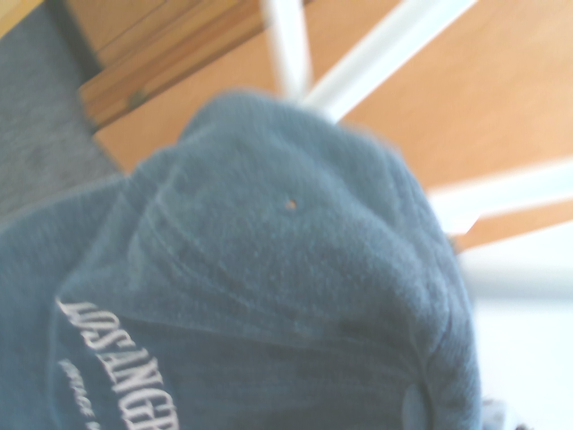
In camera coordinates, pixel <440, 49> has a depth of 82 centimetres.
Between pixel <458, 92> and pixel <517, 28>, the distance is 12 centimetres.
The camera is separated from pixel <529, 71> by 81 centimetres.
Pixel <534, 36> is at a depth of 78 centimetres.
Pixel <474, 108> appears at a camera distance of 87 centimetres.
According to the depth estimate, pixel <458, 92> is 86 centimetres from the camera.
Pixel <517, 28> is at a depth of 78 centimetres.
